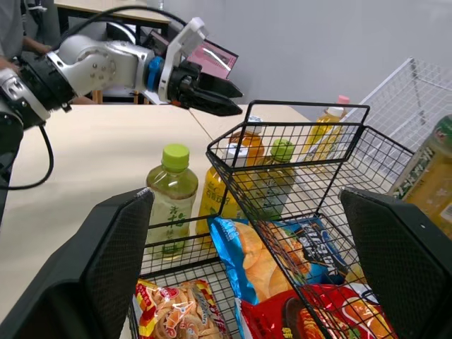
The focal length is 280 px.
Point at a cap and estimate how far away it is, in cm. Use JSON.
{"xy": [283, 148], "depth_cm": 37.3}
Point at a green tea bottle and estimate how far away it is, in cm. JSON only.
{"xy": [173, 183], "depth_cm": 32.4}
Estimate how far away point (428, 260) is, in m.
0.060
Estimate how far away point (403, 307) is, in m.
0.069
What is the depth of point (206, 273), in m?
0.382
